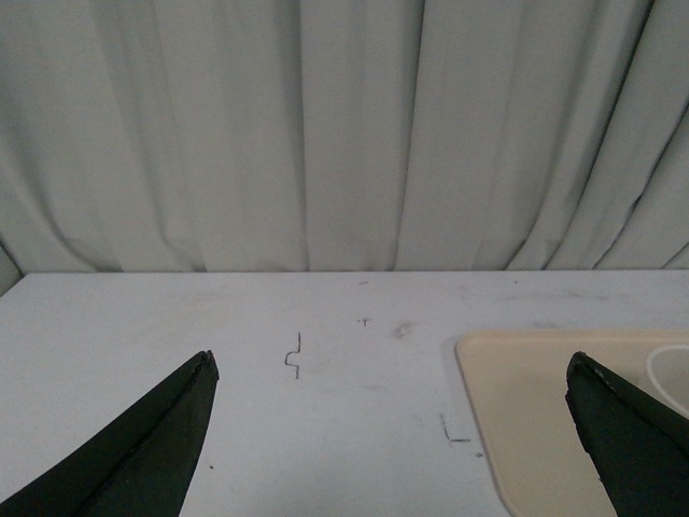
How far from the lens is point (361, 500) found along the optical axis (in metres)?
0.324

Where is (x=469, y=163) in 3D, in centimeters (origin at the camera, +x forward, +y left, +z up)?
(48.7, -14.3, 11.5)

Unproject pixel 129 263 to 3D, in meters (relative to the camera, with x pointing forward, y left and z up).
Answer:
(0.583, 0.292, 0.002)

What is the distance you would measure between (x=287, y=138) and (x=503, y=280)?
34.6 cm

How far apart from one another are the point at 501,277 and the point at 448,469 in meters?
0.322

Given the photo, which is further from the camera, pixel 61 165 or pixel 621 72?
pixel 61 165

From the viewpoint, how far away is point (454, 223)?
1.776ft

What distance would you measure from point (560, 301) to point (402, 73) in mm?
347

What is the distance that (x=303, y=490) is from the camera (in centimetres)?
33.0

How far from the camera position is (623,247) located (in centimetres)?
57.7

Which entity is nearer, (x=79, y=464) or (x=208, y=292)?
(x=79, y=464)

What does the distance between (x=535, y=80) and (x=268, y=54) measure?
0.276m

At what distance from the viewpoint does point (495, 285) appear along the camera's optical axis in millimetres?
579

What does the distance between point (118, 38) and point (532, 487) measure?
540 mm

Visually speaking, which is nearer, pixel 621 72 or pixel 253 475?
pixel 253 475

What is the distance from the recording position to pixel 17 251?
57.2 centimetres

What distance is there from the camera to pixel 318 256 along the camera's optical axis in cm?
57.8

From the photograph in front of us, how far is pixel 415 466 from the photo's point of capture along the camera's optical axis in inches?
13.70

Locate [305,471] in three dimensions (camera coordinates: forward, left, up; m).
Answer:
(0.345, 0.031, -0.166)

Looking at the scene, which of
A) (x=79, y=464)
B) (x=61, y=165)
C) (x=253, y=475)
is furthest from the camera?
(x=61, y=165)

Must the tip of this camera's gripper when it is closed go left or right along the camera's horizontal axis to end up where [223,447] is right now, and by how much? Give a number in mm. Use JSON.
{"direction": "left", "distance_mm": 112}

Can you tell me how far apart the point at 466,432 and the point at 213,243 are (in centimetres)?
37.4

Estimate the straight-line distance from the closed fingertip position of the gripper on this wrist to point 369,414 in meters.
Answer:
0.315

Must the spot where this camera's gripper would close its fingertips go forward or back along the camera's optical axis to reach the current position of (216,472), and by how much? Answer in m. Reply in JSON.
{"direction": "forward", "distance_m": 0.240}

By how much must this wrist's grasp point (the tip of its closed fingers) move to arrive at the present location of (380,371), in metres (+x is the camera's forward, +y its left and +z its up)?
(0.341, -0.029, -0.088)

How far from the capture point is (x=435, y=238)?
1.829 feet

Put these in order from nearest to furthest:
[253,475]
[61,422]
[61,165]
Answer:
[253,475]
[61,422]
[61,165]
